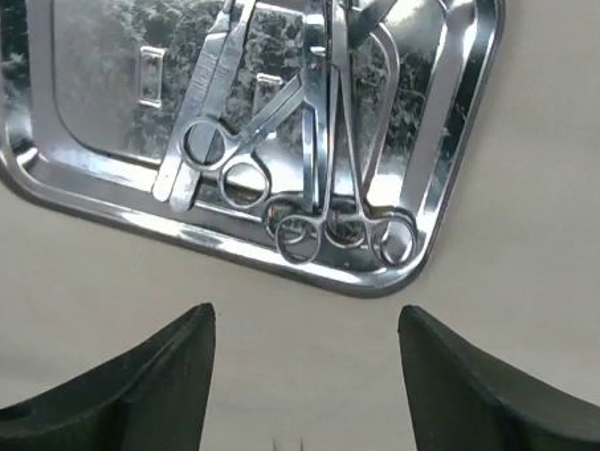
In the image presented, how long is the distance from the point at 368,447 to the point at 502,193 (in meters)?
0.173

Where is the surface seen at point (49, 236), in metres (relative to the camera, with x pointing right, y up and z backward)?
(-0.147, -0.007, -0.309)

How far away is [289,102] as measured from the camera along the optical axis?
242 mm

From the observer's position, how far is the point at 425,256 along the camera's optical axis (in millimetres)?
250

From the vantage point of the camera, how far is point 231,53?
0.791 feet

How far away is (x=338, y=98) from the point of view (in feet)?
0.773

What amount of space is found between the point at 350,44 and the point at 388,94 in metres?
0.027

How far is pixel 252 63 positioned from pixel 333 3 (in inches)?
1.76

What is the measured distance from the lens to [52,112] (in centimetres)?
27.7

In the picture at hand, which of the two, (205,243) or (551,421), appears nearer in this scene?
(551,421)

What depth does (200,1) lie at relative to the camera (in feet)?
0.779

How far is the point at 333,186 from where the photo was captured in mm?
251

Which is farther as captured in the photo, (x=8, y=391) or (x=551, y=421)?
(x=8, y=391)

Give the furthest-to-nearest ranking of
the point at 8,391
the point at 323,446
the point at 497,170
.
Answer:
the point at 8,391, the point at 323,446, the point at 497,170

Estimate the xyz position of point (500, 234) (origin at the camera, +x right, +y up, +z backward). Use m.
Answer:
(0.092, -0.004, -0.239)

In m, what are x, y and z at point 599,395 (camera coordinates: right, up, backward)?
(0.152, -0.086, -0.254)

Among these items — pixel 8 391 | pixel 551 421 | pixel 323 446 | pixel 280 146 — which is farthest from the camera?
pixel 8 391

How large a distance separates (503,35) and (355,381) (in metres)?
0.189

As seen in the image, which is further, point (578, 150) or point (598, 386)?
point (598, 386)

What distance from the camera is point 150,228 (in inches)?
11.32

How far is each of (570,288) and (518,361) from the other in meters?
0.047

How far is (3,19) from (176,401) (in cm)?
24.4

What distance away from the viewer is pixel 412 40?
0.220 m
